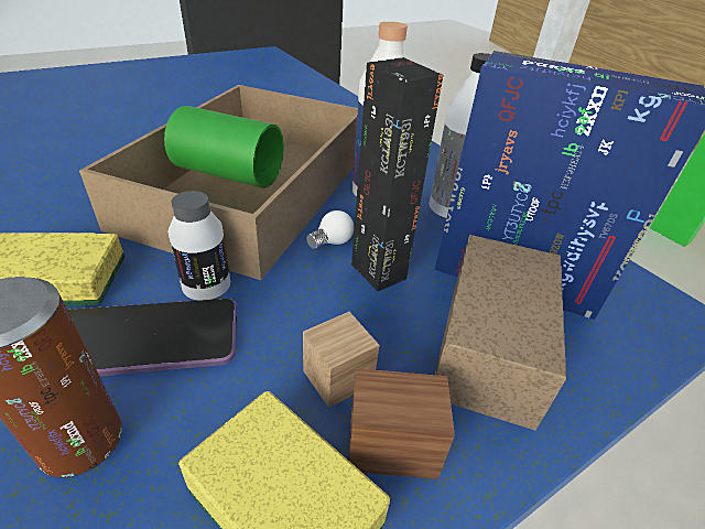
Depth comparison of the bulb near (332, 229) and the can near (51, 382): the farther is the bulb.
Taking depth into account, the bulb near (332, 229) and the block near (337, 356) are 18.8 cm apart.
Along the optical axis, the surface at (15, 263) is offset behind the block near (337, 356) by 8.1 cm.
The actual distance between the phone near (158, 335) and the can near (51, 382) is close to 13.8 cm.
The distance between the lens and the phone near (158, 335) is 38.1 cm.
